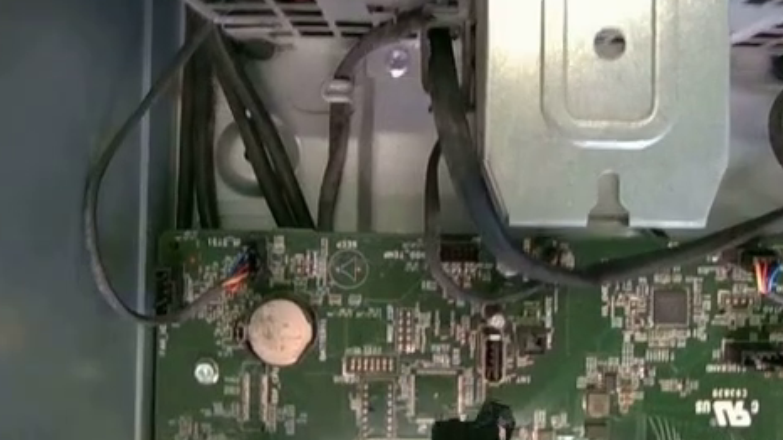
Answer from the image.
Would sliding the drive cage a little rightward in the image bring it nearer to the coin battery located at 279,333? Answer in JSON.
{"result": "no"}

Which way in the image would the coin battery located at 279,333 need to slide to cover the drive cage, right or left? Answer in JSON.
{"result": "right"}

